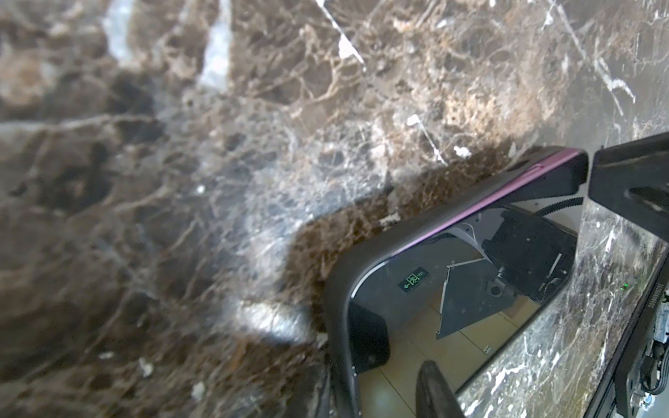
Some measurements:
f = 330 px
Prompt: what is distance of the dark phone case located at (339,306) to the camera
In m, please. Format: JSON
Response: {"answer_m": 0.087}

Prompt: How far off is pixel (188,388) from whoever took this picture, in m? Format: JSON
Response: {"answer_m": 0.083}

Prompt: What is the distance between pixel (188,388) and the dark phone case located at (339,306), measured point to point, in m? Format: JSON
Response: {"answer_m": 0.038}

Prompt: So how far away from us is pixel (565,264) in this picture, in m? Format: JSON
Response: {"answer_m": 0.153}

Prompt: Along the viewing direction, how far away is pixel (631,261), in m? Format: JSON
Response: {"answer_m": 0.257}

Prompt: how far away is pixel (343,327) from pixel (89,77)
In m, please. Format: JSON
Response: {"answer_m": 0.073}

Prompt: what is distance between pixel (631,261) and pixel (194,52)
In m, please. Format: JSON
Response: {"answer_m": 0.346}

Prompt: From the camera, how far is pixel (89,77), in m? Format: JSON
Response: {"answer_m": 0.065}

